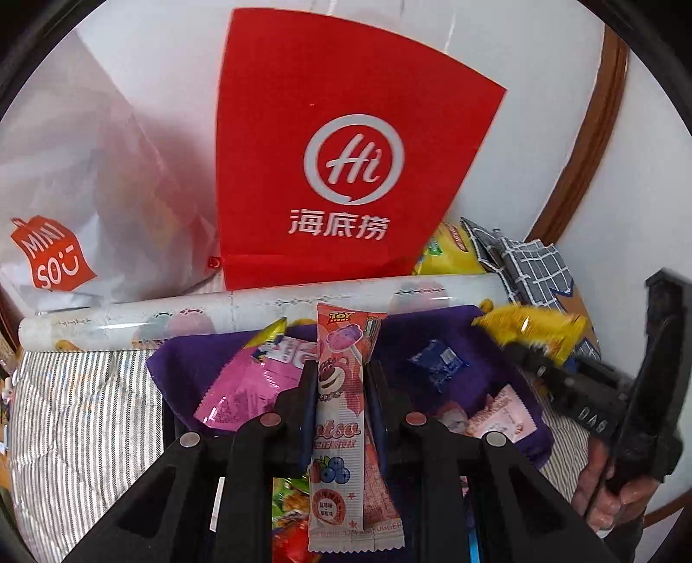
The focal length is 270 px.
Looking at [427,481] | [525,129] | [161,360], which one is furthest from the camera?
[525,129]

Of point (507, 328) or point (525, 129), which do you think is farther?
point (525, 129)

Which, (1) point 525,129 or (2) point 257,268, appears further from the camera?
(1) point 525,129

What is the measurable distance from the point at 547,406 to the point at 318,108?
1.395 feet

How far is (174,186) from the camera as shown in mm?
204

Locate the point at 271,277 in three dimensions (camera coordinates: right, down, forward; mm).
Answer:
(-73, -25, 270)

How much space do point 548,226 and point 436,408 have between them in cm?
57.0

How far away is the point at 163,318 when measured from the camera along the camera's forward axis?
0.185m

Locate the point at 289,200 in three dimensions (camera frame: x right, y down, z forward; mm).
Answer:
(-44, -86, 213)

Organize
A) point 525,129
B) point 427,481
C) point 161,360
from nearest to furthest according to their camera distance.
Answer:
point 427,481 → point 161,360 → point 525,129

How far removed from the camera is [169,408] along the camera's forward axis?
0.151m

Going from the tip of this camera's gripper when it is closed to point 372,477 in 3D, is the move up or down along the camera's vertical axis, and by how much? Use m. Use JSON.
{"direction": "down", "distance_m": 0.036}

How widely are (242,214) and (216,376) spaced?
137mm

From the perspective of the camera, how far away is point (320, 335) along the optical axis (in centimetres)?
12.2

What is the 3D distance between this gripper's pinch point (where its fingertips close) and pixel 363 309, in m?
0.124

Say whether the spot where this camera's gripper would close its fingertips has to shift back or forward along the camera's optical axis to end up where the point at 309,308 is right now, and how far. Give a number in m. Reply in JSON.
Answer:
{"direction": "forward", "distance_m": 0.100}

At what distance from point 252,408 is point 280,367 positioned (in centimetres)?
3.6

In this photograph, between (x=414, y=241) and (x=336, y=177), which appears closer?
(x=336, y=177)

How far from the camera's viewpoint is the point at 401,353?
25.9 centimetres

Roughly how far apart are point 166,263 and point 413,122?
9.75 inches

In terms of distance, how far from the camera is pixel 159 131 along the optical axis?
0.654ft

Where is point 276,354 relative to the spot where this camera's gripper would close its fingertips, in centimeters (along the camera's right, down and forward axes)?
(-4.1, -0.2, 3.1)

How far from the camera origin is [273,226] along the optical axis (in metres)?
0.229

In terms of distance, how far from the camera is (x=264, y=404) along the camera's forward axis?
15.1 cm

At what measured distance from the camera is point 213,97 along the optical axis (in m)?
0.197

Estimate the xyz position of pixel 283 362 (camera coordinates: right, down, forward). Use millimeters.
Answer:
(-36, 38, 159)
